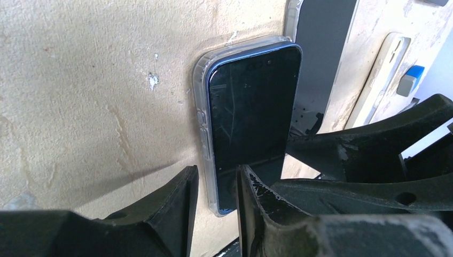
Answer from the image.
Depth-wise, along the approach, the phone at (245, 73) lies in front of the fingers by 0.033 m.
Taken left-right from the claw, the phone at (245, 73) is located 0.017 m to the right.
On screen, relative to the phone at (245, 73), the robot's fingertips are lower.
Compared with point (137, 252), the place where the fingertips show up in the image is higher.
